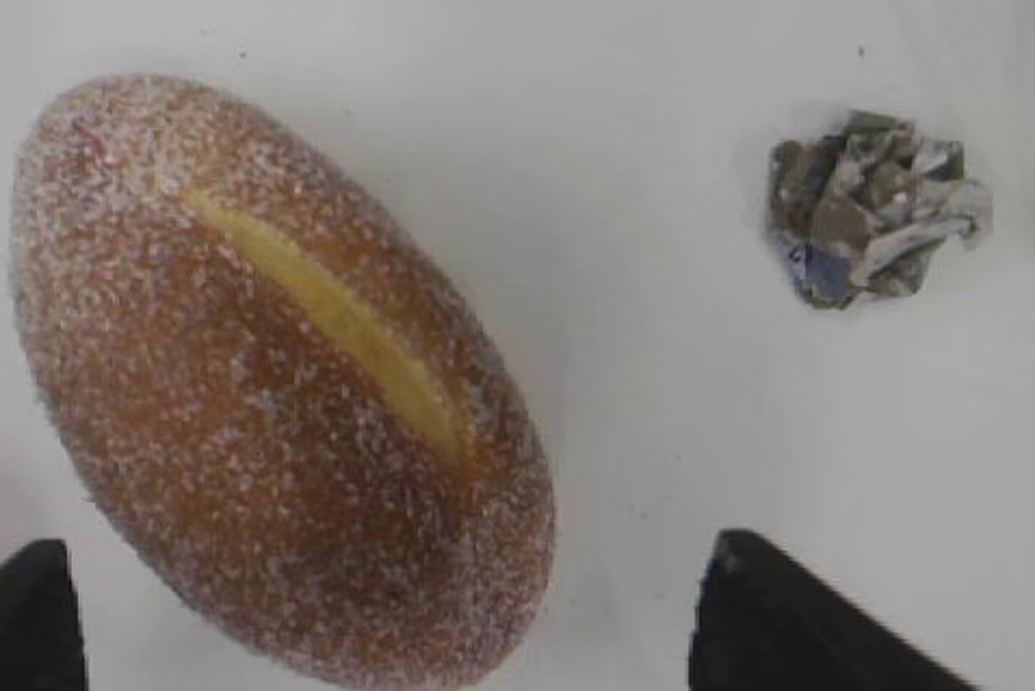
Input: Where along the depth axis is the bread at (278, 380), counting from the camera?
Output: 0.142 meters
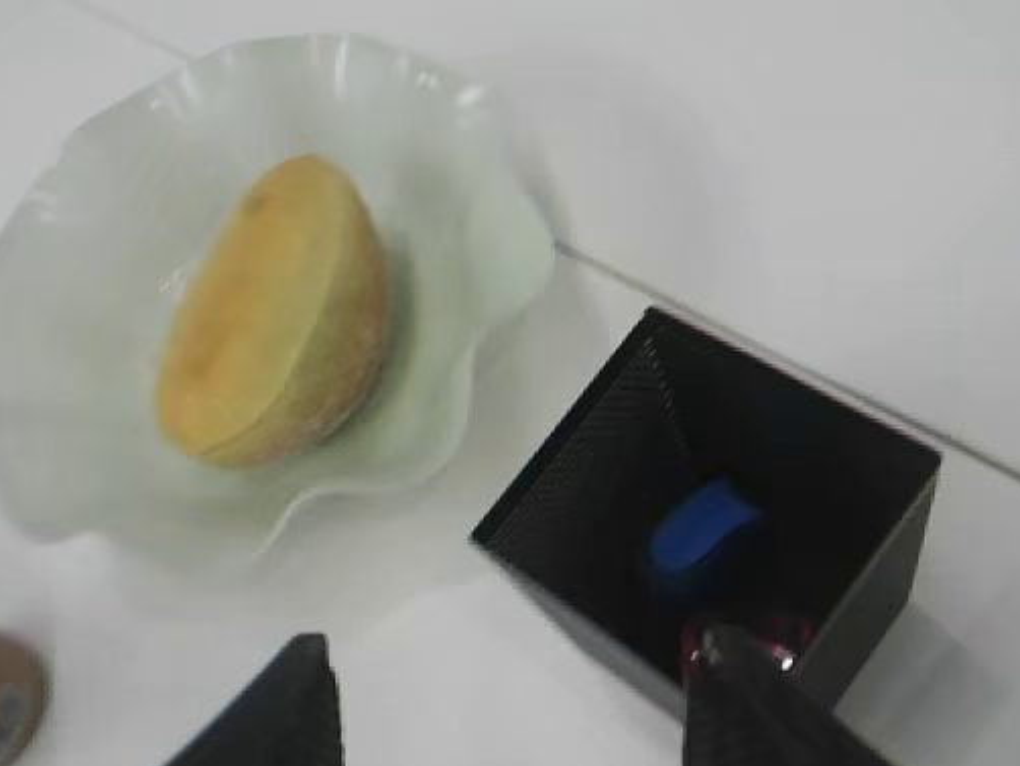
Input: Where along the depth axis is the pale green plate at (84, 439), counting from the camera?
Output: 0.369 meters
